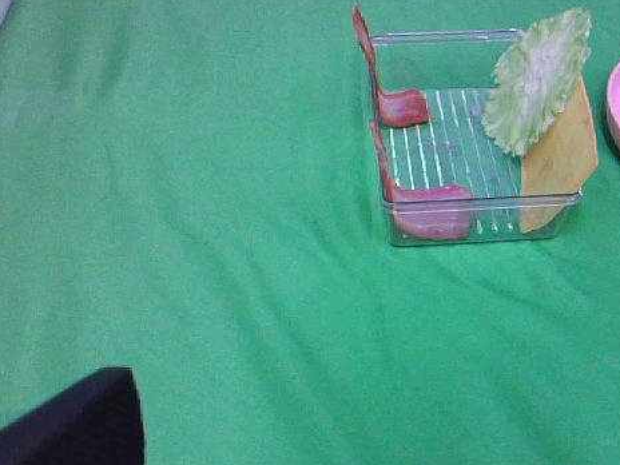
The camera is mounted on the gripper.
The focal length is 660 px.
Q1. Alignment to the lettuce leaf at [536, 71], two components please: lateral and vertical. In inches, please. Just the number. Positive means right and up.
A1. 4.3, 0.4

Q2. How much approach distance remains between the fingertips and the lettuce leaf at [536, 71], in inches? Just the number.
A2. 16.4

